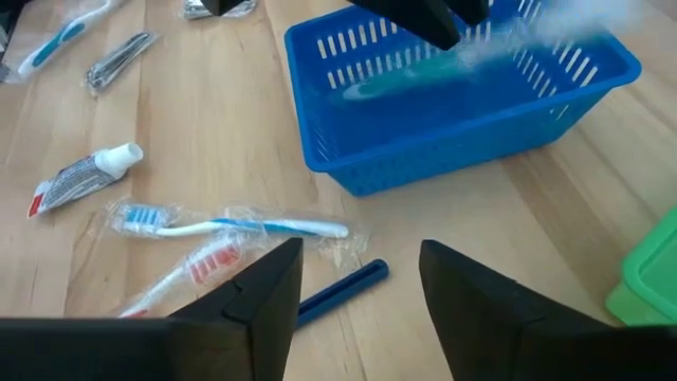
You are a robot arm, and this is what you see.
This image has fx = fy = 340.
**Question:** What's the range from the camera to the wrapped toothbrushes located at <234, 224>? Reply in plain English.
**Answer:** About 22.1 cm.

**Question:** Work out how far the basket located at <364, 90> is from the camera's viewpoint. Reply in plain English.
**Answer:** Maybe 24.7 cm.

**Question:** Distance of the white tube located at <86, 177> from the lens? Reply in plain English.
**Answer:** Approximately 25.9 cm.

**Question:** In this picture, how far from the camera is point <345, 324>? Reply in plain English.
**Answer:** 18.0 cm from the camera.

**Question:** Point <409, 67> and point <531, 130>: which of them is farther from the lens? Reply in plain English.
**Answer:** That's point <409, 67>.

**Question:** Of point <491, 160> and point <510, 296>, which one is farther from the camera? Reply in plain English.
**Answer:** Point <491, 160> sits farther back.

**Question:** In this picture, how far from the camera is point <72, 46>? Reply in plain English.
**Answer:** It's 39.3 cm away.

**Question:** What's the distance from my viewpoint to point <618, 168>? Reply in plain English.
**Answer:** It's about 18.6 cm away.

